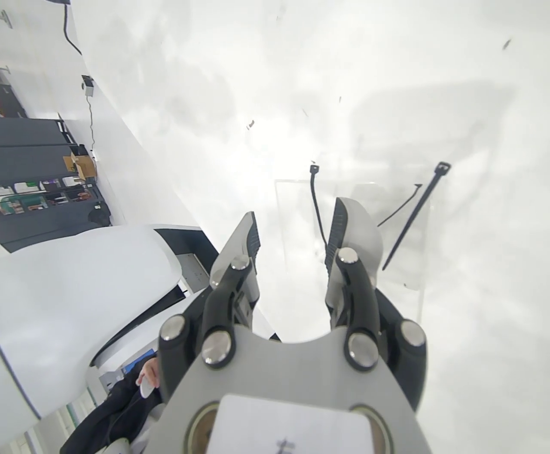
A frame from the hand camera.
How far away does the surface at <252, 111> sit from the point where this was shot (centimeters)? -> 18 centimeters
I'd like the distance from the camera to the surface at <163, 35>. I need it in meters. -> 0.22 meters
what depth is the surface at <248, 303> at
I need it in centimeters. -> 8 centimeters
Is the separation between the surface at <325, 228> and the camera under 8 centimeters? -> No
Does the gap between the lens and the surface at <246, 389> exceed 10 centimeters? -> No
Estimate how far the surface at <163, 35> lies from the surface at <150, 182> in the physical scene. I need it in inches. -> 103 inches
